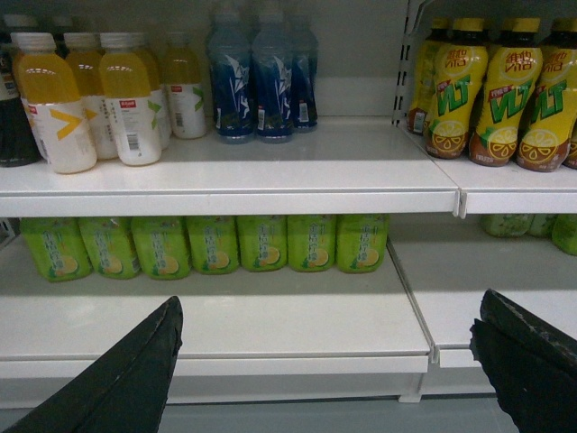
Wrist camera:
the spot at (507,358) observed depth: 86 millimeters
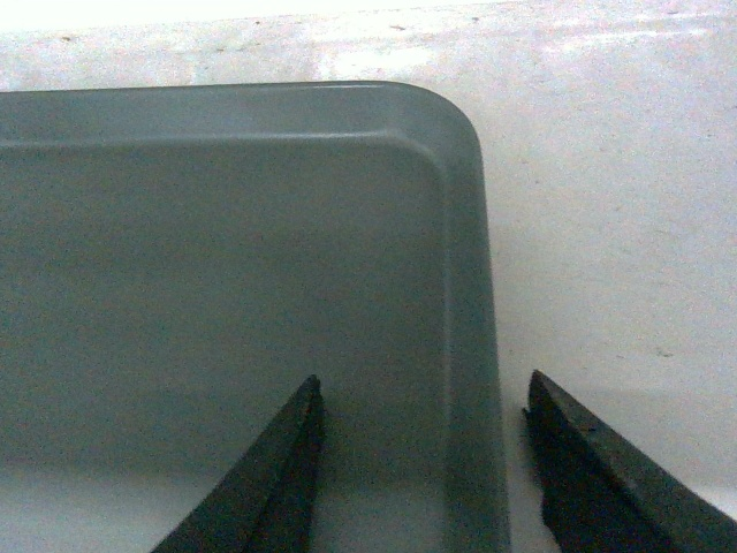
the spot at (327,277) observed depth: 124 millimeters
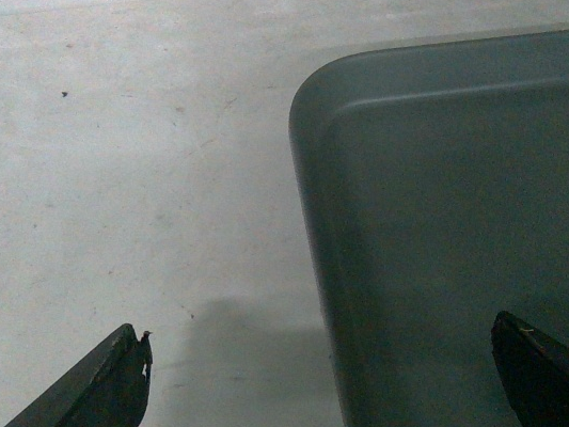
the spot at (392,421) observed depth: 103 millimeters
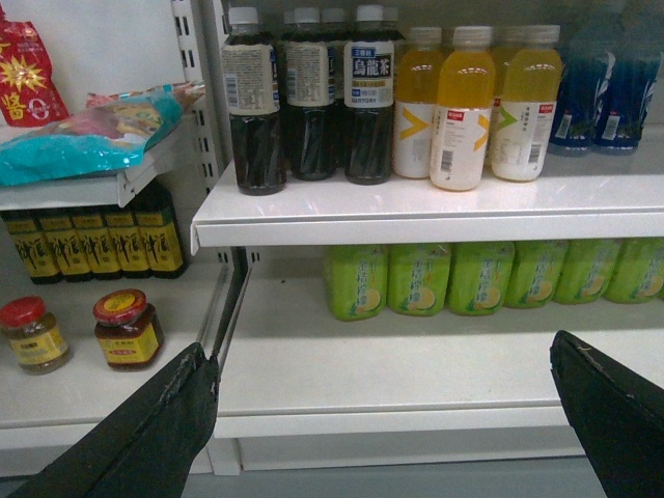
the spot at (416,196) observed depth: 532 millimeters
